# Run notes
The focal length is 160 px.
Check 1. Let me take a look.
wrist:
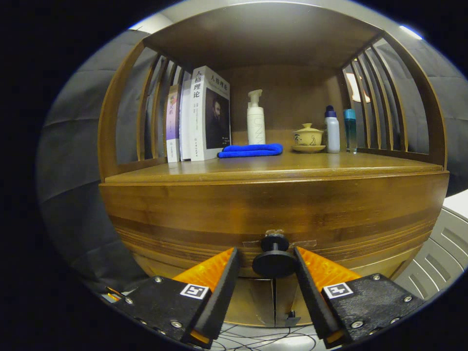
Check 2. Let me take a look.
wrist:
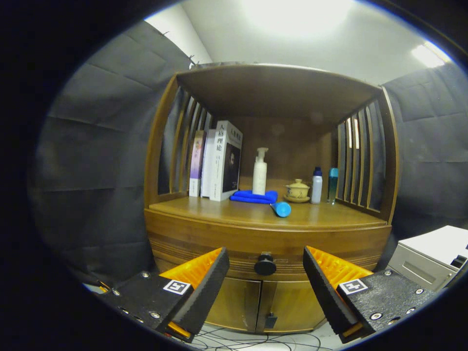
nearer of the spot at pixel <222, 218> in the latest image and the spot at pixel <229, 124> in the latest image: spot at pixel <222, 218> in the latest image
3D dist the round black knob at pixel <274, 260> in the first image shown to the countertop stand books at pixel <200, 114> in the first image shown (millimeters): 323
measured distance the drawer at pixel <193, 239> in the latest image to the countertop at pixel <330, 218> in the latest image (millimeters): 284
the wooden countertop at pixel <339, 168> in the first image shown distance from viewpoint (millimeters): 121
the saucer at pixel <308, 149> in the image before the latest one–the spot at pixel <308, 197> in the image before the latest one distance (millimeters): 255
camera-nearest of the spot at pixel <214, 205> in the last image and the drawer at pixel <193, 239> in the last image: drawer at pixel <193, 239> in the last image
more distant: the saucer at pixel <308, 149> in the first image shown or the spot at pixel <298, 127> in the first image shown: spot at pixel <298, 127> in the first image shown
